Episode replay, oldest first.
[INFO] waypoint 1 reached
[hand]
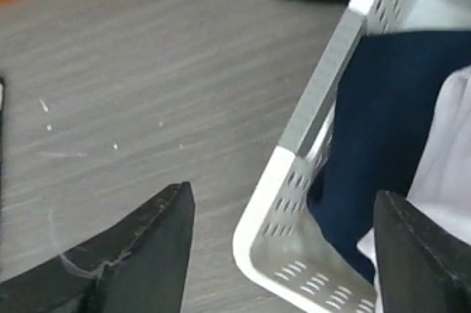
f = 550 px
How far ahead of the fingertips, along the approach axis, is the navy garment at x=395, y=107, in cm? about 11.4 centimeters
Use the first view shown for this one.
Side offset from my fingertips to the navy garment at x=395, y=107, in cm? right: 5.7 centimeters
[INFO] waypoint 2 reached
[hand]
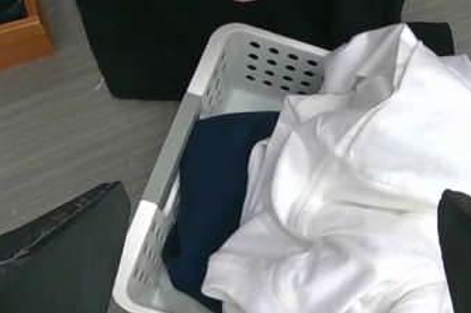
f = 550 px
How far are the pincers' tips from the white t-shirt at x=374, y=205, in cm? about 18.5 centimeters
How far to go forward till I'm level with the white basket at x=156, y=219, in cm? about 9.9 centimeters
